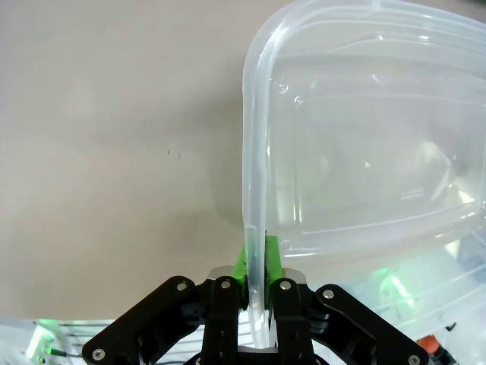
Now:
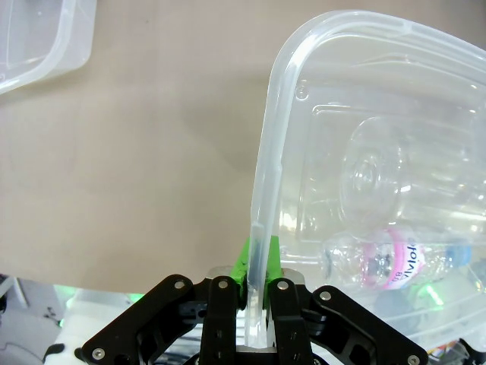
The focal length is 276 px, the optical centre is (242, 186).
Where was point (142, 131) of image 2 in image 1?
out of view
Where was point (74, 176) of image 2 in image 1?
out of view
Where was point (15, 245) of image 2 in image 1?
out of view
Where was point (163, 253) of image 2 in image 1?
out of view
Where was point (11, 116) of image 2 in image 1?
out of view
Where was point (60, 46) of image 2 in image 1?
out of view
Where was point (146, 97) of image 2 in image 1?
out of view
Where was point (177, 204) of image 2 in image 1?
out of view
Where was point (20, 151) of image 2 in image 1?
out of view
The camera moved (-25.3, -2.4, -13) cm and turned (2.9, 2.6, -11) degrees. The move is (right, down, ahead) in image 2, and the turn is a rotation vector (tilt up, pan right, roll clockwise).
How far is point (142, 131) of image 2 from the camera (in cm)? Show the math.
Same point in image 1: out of view, so can't triangulate
Estimated depth ~ 28.6 cm
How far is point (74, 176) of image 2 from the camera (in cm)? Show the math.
Same point in image 1: out of view, so can't triangulate
Estimated depth ~ 29.1 cm
